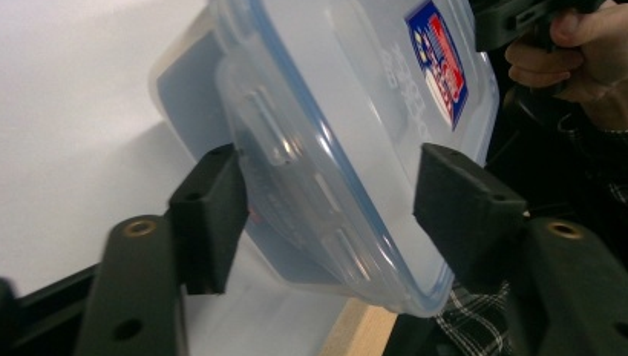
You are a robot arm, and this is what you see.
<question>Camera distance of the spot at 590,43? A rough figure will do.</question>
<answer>About 0.22m.</answer>
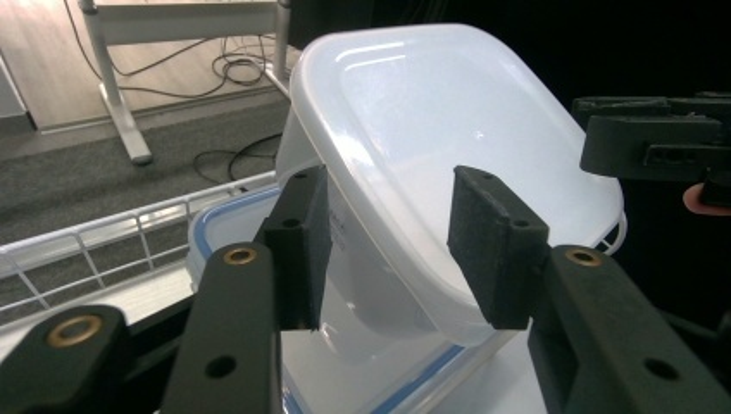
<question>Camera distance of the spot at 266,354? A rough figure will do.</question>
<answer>About 0.05m.</answer>
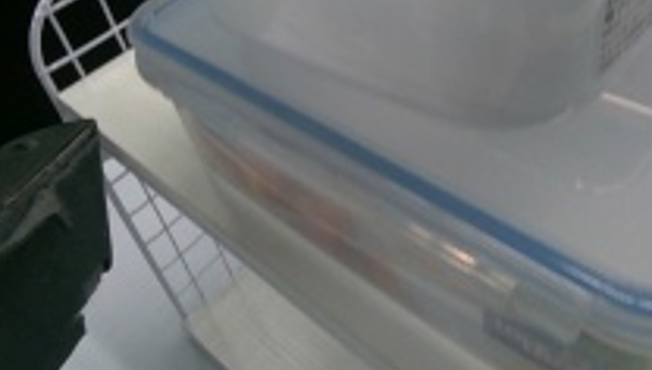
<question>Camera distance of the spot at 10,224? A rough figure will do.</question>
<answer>About 0.07m.</answer>
